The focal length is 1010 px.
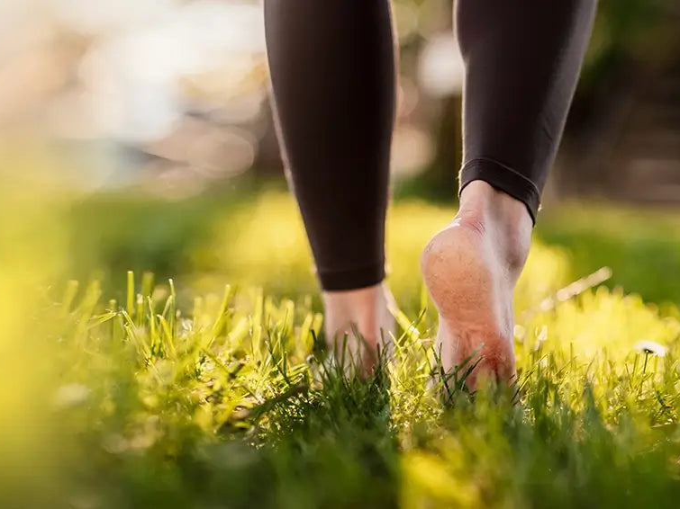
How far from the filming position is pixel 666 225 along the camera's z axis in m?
4.26

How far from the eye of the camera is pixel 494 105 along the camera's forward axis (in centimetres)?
107

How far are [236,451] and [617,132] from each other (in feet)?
22.7

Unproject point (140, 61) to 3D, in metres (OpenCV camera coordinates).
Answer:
(-1.73, -1.67, 8.59)

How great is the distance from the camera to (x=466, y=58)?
1.14 m

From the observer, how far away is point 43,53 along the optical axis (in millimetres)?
1852

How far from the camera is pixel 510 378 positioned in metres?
1.04

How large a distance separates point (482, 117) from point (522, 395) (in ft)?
0.96

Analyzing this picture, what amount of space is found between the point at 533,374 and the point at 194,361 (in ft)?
1.26

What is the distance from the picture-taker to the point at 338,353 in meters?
1.17

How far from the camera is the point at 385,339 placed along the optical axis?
3.98 feet

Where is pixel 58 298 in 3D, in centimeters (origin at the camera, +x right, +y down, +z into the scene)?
(-38, 6, 133)

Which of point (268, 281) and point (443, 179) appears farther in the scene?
point (443, 179)

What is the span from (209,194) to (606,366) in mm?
5007

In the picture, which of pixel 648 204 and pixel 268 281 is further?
pixel 648 204

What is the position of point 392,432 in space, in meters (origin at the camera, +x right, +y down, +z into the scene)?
(0.05, 0.16, 0.90)

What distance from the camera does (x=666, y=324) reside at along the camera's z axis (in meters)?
1.53

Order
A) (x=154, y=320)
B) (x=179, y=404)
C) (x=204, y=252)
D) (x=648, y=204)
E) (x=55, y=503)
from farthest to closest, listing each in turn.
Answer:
(x=648, y=204), (x=204, y=252), (x=154, y=320), (x=179, y=404), (x=55, y=503)

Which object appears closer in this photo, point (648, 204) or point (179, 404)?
point (179, 404)

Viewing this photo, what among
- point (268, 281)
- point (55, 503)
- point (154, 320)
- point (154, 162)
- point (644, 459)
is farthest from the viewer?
point (154, 162)

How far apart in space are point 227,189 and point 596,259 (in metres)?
4.58

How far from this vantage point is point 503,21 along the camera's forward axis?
3.59ft

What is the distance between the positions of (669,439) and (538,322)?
572 mm
